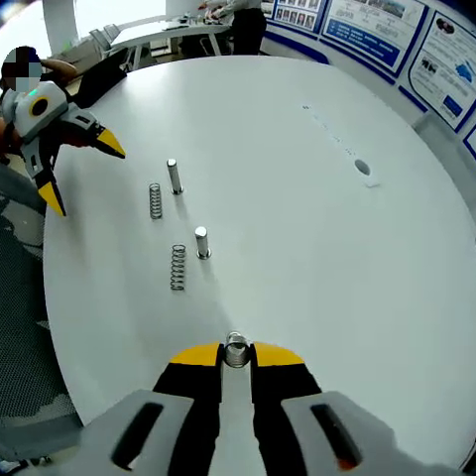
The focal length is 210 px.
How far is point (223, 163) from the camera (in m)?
0.306
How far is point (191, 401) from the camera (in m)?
0.052
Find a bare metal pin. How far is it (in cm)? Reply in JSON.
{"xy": [177, 187], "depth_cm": 26.6}
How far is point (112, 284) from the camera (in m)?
0.220
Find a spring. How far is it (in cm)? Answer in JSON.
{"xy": [178, 250], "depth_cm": 24.2}
